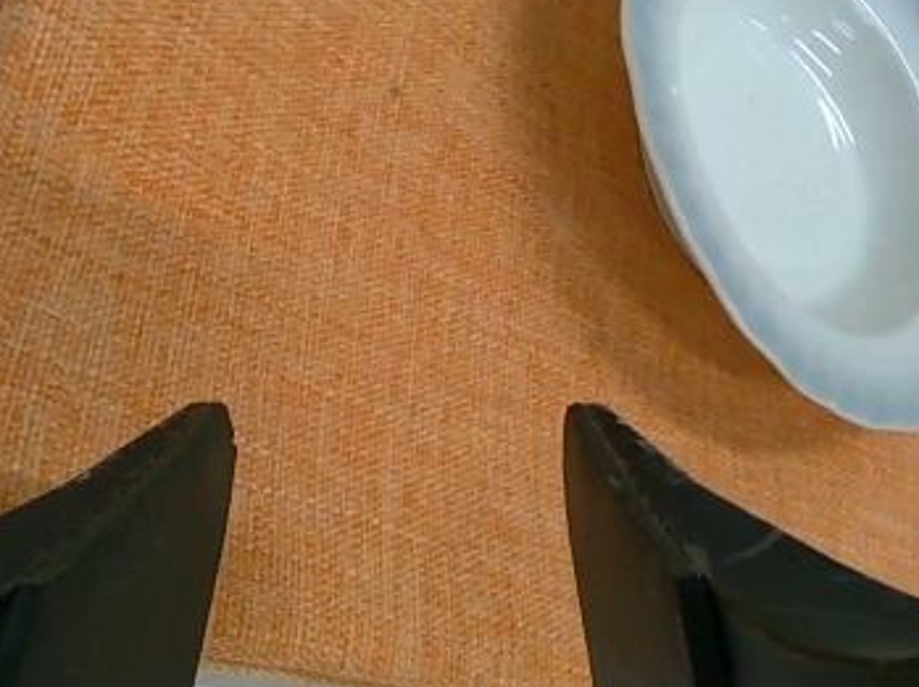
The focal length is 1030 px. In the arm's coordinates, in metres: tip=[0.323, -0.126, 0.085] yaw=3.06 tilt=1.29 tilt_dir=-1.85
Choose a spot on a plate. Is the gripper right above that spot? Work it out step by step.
Plate: at (822, 153)
Where the gripper would land: (237, 492)
Gap right in the picture ≈ 0.198 m
Gap up in the picture ≈ 0.130 m
Picture right, in the arm's axes = (cos(yaw), sin(yaw)) = (cos(3.06), sin(3.06)) = (-0.997, 0.082)
Picture up, in the arm's axes = (-sin(yaw), cos(yaw)) = (-0.082, -0.997)
Move = gap right * picture right + gap up * picture up = 0.198 * (-0.997, 0.082) + 0.130 * (-0.082, -0.997) = (-0.208, -0.113) m
New position = tip + move = (0.323, -0.126) + (-0.208, -0.113) = (0.115, -0.239) m
Distance to move = sqrt((-0.208)^2 + (-0.113)^2) = 0.237 m
Lined up (within 0.02 m)? 0.237 >= 0.02, so no
